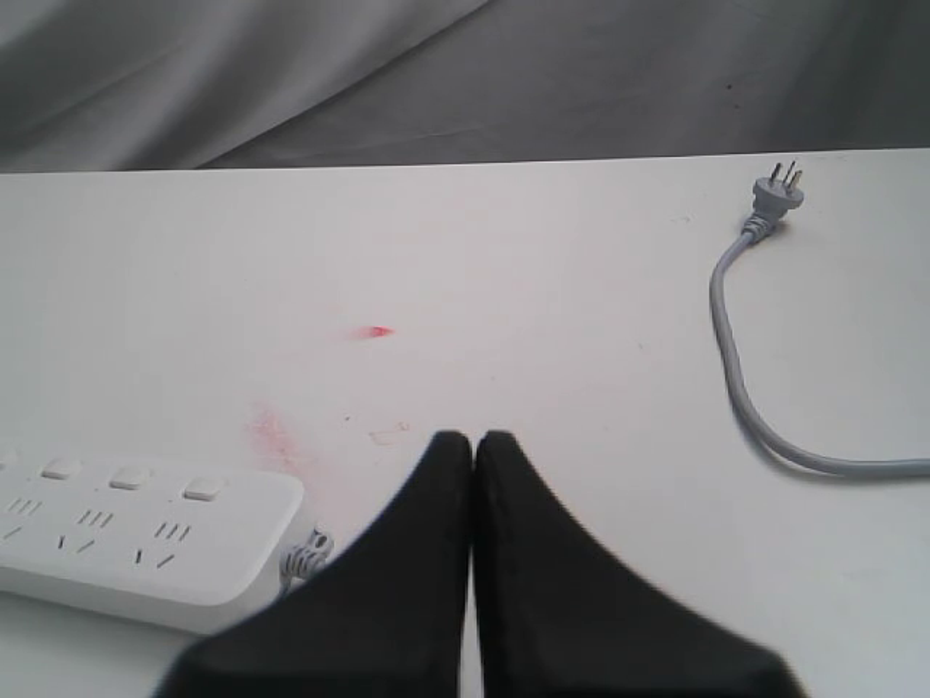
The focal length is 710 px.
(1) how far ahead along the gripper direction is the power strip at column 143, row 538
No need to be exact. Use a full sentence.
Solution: The gripper's remaining advance to be level with the power strip at column 143, row 538 is 0.16 meters.
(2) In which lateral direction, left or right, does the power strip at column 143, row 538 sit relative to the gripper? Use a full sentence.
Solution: The side of the gripper that the power strip at column 143, row 538 is on is the left.
